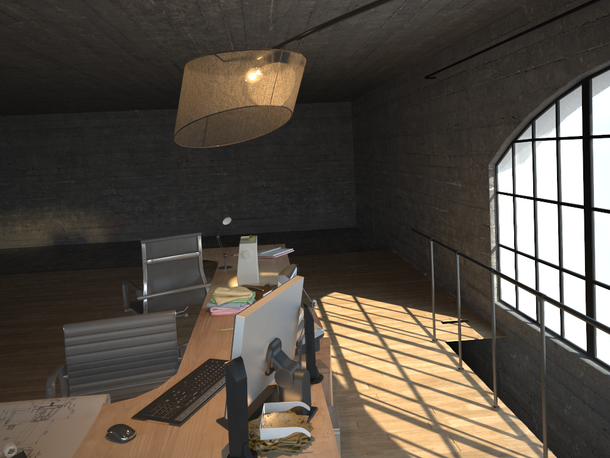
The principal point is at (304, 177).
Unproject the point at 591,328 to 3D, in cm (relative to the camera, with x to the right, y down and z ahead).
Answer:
(175, 92, 322)

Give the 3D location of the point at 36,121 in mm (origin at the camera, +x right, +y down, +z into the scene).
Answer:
(-5274, -1095, 10311)

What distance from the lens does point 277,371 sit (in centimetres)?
166

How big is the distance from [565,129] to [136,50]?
60.7ft

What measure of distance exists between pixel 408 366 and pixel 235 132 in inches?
101

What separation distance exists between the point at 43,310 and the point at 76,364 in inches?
149

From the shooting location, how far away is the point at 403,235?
7.25 metres

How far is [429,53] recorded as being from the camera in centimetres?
551

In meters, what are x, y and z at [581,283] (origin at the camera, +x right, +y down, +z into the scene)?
(9.46, 3.61, 17.97)

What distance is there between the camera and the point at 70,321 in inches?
205

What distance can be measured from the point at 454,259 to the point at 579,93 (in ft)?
75.0

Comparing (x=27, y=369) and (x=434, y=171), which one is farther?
(x=434, y=171)

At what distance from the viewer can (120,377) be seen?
2.42m

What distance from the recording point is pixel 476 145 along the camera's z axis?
15.3 feet

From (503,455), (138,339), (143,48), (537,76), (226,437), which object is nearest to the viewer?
(226,437)

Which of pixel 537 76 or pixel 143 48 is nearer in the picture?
pixel 537 76

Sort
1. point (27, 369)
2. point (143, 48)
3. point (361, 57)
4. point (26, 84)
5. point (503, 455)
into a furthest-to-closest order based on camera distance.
point (26, 84) → point (361, 57) → point (143, 48) → point (27, 369) → point (503, 455)

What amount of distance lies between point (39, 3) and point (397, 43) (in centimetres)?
298

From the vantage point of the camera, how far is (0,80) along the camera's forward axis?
19.4 ft

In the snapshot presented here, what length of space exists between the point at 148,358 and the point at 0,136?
9.57 m

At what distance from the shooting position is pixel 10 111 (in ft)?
31.1

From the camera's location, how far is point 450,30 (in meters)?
4.41

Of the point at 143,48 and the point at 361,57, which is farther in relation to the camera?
the point at 361,57
